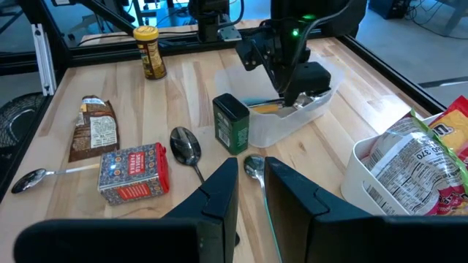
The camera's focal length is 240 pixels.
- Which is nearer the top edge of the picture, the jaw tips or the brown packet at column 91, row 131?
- The brown packet at column 91, row 131
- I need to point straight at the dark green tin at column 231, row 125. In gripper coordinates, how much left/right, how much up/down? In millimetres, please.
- 13 mm left; 56 mm down
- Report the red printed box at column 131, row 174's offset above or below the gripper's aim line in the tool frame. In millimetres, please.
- 105 mm down
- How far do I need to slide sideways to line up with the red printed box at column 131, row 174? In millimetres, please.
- 141 mm left
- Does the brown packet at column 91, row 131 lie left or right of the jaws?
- Left
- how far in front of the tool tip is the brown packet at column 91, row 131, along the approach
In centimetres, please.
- Around 27.9 cm
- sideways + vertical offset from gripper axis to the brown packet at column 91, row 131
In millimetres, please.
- 251 mm left; 87 mm down
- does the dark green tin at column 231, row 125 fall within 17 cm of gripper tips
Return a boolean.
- False
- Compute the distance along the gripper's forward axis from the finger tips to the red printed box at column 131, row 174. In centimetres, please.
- Around 17.0 cm
